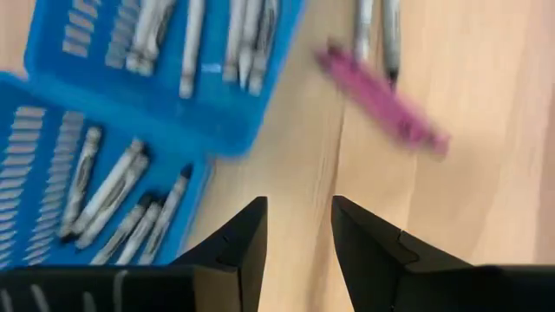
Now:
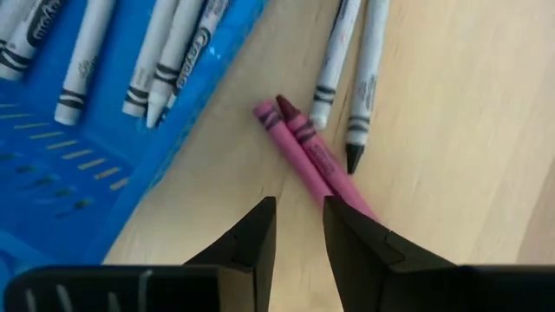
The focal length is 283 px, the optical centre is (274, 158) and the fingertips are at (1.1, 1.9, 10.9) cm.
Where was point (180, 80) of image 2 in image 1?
[258, 47]
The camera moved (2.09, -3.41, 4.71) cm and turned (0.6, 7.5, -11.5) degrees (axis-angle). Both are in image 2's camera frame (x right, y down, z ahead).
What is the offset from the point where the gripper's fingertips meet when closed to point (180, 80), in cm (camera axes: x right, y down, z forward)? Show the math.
In image 1: (258, 47)
Lens distortion: small
With the camera's turn undone = (258, 47) rotated by (-0.6, -7.5, 11.5) degrees = (243, 45)
Parallax in x = 243 - 180 = 63 px
Pixels from centre = 243 - 274 = -31 px
Depth = (focal length * move right - pixels from centre * move ahead) / parallax = (283 * 2.09 - (-31) * 4.71) / 63 = (591.47 - (-146.01)) / 63 = 737.48 / 63 = 11.7 cm
Right of the camera = (x - centre x) * depth / focal length = (180 - 274) * 11.7 / 283 = -3.9 cm
Down from the camera = (y - centre y) * depth / focal length = (80 - 158) * 11.7 / 283 = -3.2 cm
From the fingertips = (right, down, depth) - fingertips = (-3.9, -3.2, 11.7) - (1.1, 1.9, 10.9) = (-5.0, -5.1, 0.8) cm
Between the fingers? no
